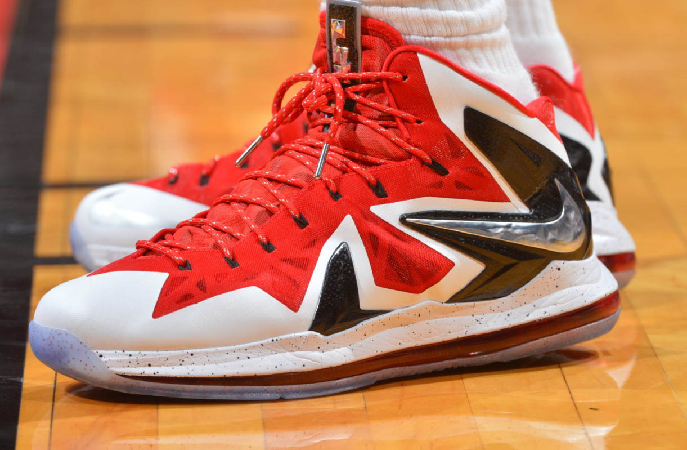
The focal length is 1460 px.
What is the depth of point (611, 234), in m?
0.971
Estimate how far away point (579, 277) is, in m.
0.866
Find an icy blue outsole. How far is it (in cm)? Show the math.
Pixel: (99, 375)
Endpoints: (45, 363), (614, 322)
Span in pixels = sqrt((614 - 45)^2 + (363 - 322)^2) = 570 px
Physical span: about 32.2 cm
Distance from the camera = focal length * physical span / span in pixels = 1460 * 32.2 / 570 = 82.5 cm
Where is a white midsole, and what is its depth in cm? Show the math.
Pixel: (378, 330)
Endpoints: (115, 371), (613, 285)
Span in pixels = sqrt((613 - 115)^2 + (371 - 285)^2) = 505 px
Physical span: about 29.2 cm
Distance from the camera = focal length * physical span / span in pixels = 1460 * 29.2 / 505 = 84.4 cm
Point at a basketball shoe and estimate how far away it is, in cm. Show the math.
Pixel: (351, 244)
Endpoints: (37, 356), (569, 170)
Span in pixels = sqrt((569 - 37)^2 + (356 - 170)^2) = 564 px
Physical span: about 32.0 cm
Distance from the camera = focal length * physical span / span in pixels = 1460 * 32.0 / 564 = 82.8 cm
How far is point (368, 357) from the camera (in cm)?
84.2
